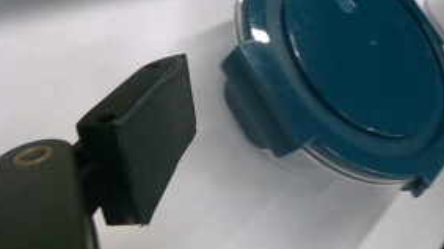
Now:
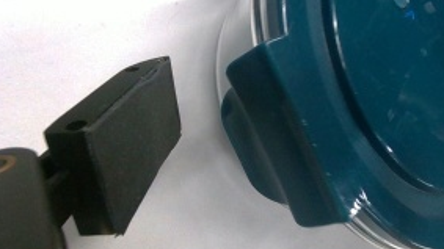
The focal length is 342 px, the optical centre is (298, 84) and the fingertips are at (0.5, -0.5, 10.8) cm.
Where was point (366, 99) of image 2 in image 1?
[318, 75]
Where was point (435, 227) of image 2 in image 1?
[389, 161]
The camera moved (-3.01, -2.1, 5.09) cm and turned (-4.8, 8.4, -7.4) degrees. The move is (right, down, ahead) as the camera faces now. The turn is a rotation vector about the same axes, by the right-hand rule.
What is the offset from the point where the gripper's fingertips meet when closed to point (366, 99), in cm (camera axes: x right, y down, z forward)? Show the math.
Same point in image 1: (318, 75)
Lens distortion: small
With the camera's turn undone = (318, 75) rotated by (4.8, -8.4, 7.4) degrees = (271, 46)
Shift in x = 271 − 366 = -95 px
Pixels from centre = 271 − 298 = -27 px
Depth = (focal length × move right − pixels from centre × move ahead) / shift = (342 × (-3.01) − (-27) × 5.09) / (-95) = (-1029.42 − (-137.43)) / (-95) = -891.99 / (-95) = 9.4 cm
Right of the camera = (x − centre x) × depth / focal length = (366 − 298) × 9.4 / 342 = 1.9 cm
Down from the camera = (y − centre y) × depth / focal length = (99 − 84) × 9.4 / 342 = 0.4 cm
From the fingertips = (right, down, depth) − fingertips = (1.9, 0.4, 9.4) − (0.5, -0.5, 10.8) = (1.4, 0.9, -1.4) cm
Between the fingers? yes
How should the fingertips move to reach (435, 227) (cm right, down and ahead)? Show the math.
Same point in image 1: (389, 161)
Lens distortion: small
With the camera's turn undone = (389, 161) rotated by (4.8, -8.4, 7.4) degrees = (328, 137)
Shift in x = 328 − 435 = -107 px
Pixels from centre = 328 − 298 = 30 px
Depth = (focal length × move right − pixels from centre × move ahead) / shift = (342 × (-3.01) − 30 × 5.09) / (-107) = (-1029.42 − 152.7) / (-107) = -1182.12 / (-107) = 11.0 cm
Right of the camera = (x − centre x) × depth / focal length = (435 − 298) × 11.0 / 342 = 4.4 cm
Down from the camera = (y − centre y) × depth / focal length = (227 − 84) × 11.0 / 342 = 4.6 cm
From the fingertips = (right, down, depth) − fingertips = (4.4, 4.6, 11.0) − (0.5, -0.5, 10.8) = (3.9, 5.1, 0.2) cm
Between the fingers? no
